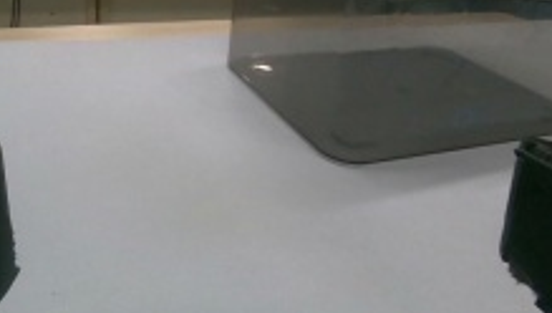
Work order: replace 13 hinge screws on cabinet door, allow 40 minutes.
(1) nearer the camera? point (170, 97) or point (394, 198)
Answer in a sentence.
Solution: In this photo, of point (170, 97) and point (394, 198), the one closer to the camera is point (394, 198).
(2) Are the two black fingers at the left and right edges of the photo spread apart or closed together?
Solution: They are spread apart.
(3) camera-to-point (328, 124) minus camera-to-point (429, 263), in cm? Answer in a sentence.
Solution: The additional distance from the camera to point (328, 124), beyond point (429, 263), is 5.5 centimeters.
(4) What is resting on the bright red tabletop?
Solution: The surface is white, not red; a dark, see-through object is on it.
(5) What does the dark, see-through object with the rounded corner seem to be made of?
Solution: Tinted plastic
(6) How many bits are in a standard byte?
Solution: Eight bits
(7) distance from camera to point (74, 266), in cm? Answer in a sentence.
Solution: Relative to the camera, point (74, 266) sits at a depth of 21.4 centimeters.
(8) How far away from the viewer does the spot at pixel (434, 46) sit, in cm? Answer in a sentence.
Solution: The spot at pixel (434, 46) sits 29.2 centimeters from the camera.
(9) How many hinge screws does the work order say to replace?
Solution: The work order says to replace 13 hinge screws.
